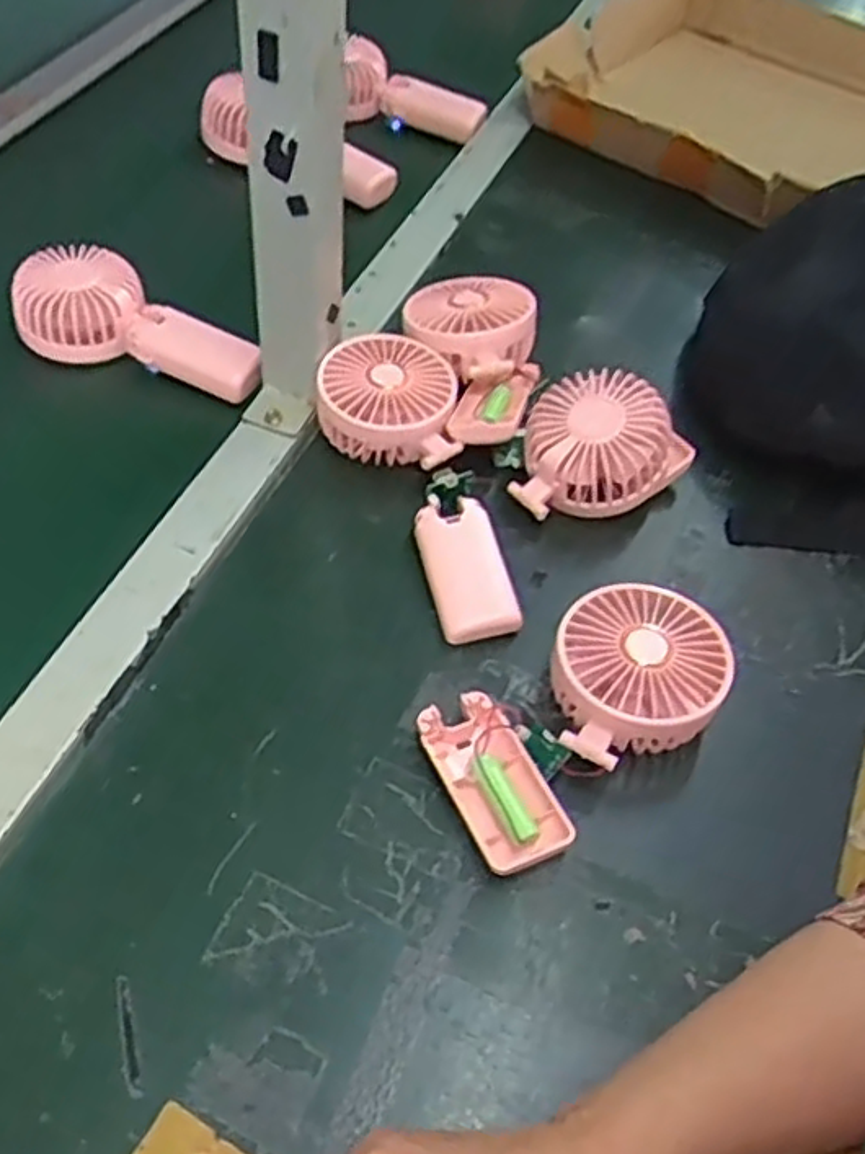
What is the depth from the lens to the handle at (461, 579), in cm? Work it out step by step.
Opposite edges: (432, 495), (475, 641)
Physical size across the view: about 8.8 cm
Size in the image = sqrt((475 - 432)^2 + (641 - 495)^2) = 152 px
Focal length: about 950 px
Depth = focal length * physical size / size in the image = 950 * 8.8 / 152 = 55.0 cm
